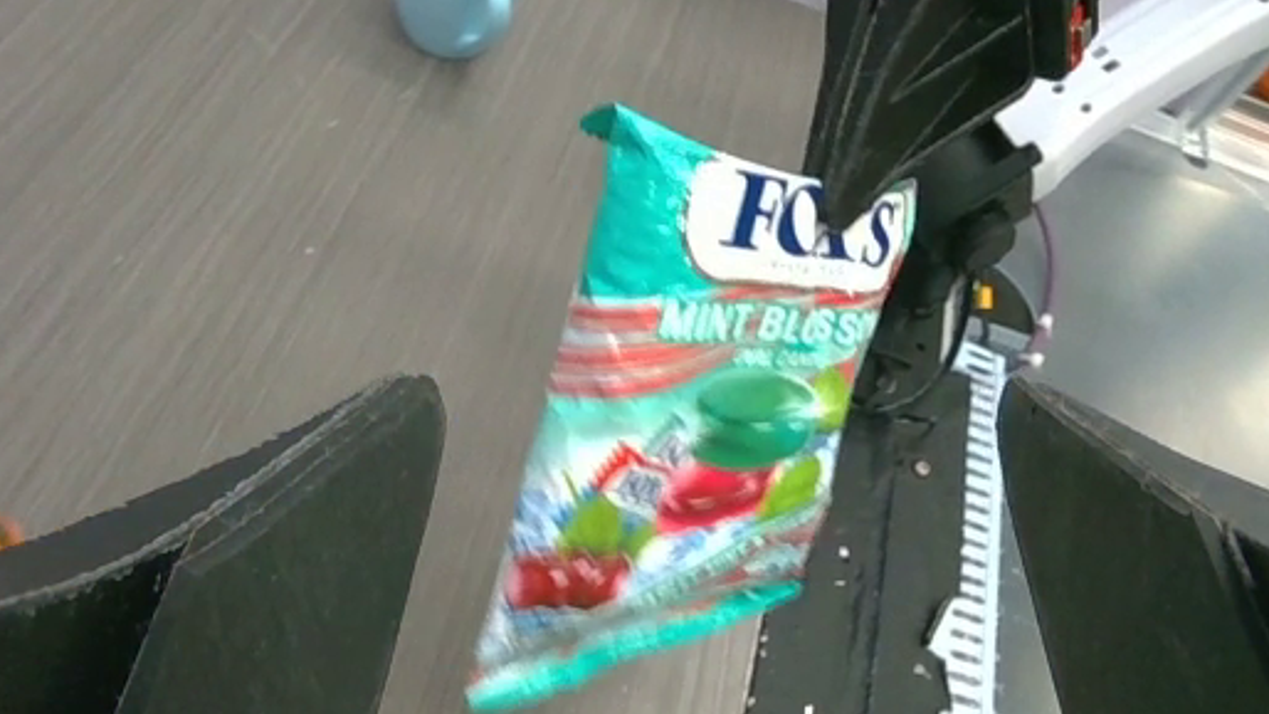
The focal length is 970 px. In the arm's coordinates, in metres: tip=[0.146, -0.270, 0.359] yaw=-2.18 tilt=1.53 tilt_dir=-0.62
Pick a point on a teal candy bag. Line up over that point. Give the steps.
Teal candy bag: at (722, 319)
Going straight down, the gripper lands at: (582, 655)
Error right in the picture ≈ 0.020 m
Error up in the picture ≈ 0.065 m
Picture right, in the arm's axes = (cos(yaw), sin(yaw)) = (cos(-2.18), sin(-2.18)) = (-0.572, -0.820)
Picture up, in the arm's axes = (-sin(yaw), cos(yaw)) = (0.820, -0.572)
Move = error right · picture right + error up · picture up = 0.020 · (-0.572, -0.820) + 0.065 · (0.820, -0.572) = (0.042, -0.054) m
New position = tip + move = (0.146, -0.270) + (0.042, -0.054) = (0.188, -0.324) m
Length of the move = √(0.042² + (-0.054)²) = 0.068 m
Lined up to begin with (within 0.02 m)? 0.068 ≥ 0.02, so no
